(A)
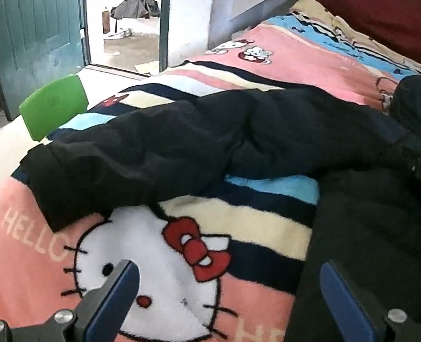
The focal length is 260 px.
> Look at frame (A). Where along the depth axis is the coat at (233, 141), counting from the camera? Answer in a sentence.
In camera coordinates, the coat at (233, 141) has a depth of 30.9 cm.
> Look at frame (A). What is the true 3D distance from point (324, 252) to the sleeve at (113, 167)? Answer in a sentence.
The actual distance between point (324, 252) and the sleeve at (113, 167) is close to 19.5 cm.
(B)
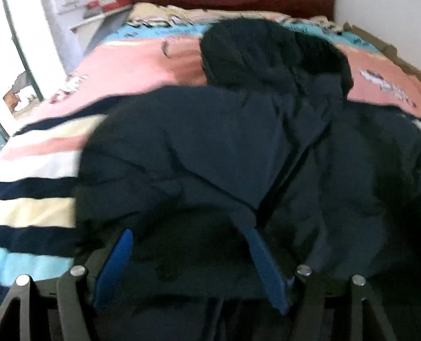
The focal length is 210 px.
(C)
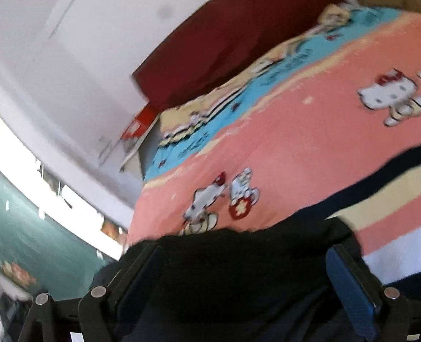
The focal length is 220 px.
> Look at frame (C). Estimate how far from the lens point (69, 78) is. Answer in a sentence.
Measured from the camera, point (69, 78) is 138.2 cm away.
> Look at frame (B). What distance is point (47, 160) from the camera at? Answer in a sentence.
Point (47, 160) sits 24.7 cm from the camera.
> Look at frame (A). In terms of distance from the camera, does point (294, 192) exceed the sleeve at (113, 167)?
yes
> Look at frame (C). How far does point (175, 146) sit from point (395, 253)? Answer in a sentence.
The vector from point (395, 253) to point (175, 146) has a length of 111.9 cm.
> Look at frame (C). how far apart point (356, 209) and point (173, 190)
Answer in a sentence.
The distance of point (356, 209) from point (173, 190) is about 64.5 cm.
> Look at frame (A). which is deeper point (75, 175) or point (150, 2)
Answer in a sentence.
Checking point (75, 175) against point (150, 2), the farther from the camera turns out to be point (150, 2).
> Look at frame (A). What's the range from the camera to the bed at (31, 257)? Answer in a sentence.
By my estimate, the bed at (31, 257) is 19.2 cm from the camera.
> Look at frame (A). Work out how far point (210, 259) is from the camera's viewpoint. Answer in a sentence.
The depth at point (210, 259) is 22.5 cm.
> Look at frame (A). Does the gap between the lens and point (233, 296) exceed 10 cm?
yes
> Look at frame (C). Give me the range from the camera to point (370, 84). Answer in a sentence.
The camera sees point (370, 84) at a depth of 41.2 cm.
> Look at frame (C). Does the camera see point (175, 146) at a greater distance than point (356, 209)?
yes
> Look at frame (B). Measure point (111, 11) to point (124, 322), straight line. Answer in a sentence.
The distance separating point (111, 11) and point (124, 322) is roughly 140.6 cm.
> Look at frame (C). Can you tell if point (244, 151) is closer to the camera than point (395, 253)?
no
